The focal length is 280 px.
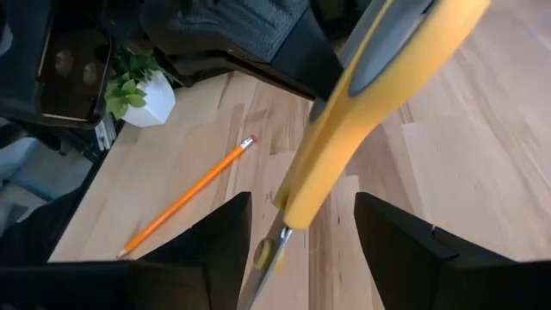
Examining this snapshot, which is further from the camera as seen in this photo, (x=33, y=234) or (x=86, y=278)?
(x=33, y=234)

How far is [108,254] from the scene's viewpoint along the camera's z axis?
11.41 inches

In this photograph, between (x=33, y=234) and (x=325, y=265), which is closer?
(x=325, y=265)

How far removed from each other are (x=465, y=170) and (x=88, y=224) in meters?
0.396

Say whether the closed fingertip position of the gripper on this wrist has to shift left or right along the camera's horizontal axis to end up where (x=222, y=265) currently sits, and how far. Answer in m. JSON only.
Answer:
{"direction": "left", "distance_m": 0.025}

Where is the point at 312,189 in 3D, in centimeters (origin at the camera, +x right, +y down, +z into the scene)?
(1.0, 1.0, 8.7)

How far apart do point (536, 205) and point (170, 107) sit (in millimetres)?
420

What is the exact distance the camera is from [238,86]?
0.395m

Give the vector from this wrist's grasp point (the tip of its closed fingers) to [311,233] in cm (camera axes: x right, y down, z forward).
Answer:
(1.4, 4.4, 11.7)

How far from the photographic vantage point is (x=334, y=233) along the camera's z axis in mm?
219

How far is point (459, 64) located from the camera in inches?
10.87

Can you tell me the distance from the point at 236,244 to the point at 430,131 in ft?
0.727

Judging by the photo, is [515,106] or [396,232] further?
[515,106]

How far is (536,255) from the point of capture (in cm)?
16.6

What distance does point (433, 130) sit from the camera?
24.2 cm

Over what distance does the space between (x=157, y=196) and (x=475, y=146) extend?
31.3 cm

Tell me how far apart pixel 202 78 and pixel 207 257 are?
1.388ft

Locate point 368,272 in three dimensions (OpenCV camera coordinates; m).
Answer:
(0.061, 0.080, 0.194)

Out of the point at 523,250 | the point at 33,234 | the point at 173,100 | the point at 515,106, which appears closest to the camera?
the point at 523,250

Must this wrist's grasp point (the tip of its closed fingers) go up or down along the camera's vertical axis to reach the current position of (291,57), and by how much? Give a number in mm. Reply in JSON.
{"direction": "up", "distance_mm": 50}

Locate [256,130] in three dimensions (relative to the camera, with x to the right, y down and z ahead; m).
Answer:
(-0.029, -0.030, 0.325)

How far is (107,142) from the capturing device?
425mm

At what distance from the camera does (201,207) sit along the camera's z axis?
284 millimetres

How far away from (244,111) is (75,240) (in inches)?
9.78

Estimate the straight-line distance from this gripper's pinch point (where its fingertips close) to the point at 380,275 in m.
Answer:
0.035

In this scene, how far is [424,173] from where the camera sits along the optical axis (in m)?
0.222

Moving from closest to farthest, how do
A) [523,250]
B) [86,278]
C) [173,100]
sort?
[86,278]
[523,250]
[173,100]
